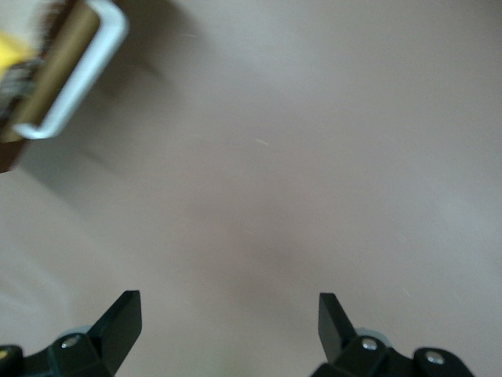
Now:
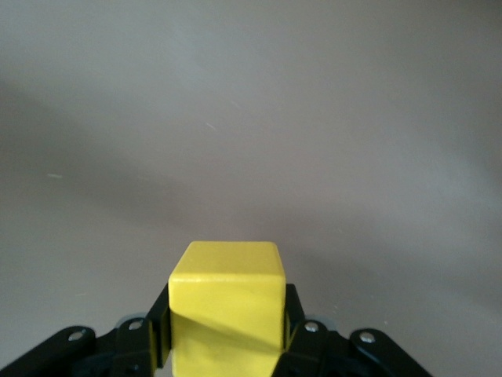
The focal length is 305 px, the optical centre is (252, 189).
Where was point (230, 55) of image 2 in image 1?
[427, 98]
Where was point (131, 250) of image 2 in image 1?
[306, 209]
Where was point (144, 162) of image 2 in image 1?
[340, 152]
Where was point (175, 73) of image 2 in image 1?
[385, 98]
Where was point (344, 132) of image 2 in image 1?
[482, 169]
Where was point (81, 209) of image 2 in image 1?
[280, 171]
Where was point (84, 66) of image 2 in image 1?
[323, 73]
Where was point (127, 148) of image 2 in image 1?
[332, 138]
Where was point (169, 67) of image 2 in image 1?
[383, 92]
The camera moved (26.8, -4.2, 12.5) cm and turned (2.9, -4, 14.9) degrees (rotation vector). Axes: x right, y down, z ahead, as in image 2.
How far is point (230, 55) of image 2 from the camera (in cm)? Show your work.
Same point in image 1: (427, 98)
Lens distortion: small
With the camera's turn undone = (427, 98) rotated by (-2.9, 4, -14.9) degrees = (424, 66)
Disparity in x = 424 − 230 = 194 px
Pixels from centre = 424 − 252 = 172 px
Depth = (focal length × move right − pixels from centre × move ahead) / disparity = (305 × 26.8 − 172 × 12.5) / 194 = (8174 − 2150) / 194 = 6024 / 194 = 31.1 cm
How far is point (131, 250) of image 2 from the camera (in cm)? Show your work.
Same point in image 1: (306, 209)
Lens distortion: small
With the camera's turn undone = (306, 209) rotated by (-2.9, 4, -14.9) degrees = (334, 207)
Disparity in x = 334 − 131 = 203 px
Pixels from centre = 334 − 252 = 82 px
Depth = (focal length × move right − pixels from centre × move ahead) / disparity = (305 × 26.8 − 82 × 12.5) / 203 = (8174 − 1025) / 203 = 7149 / 203 = 35.2 cm
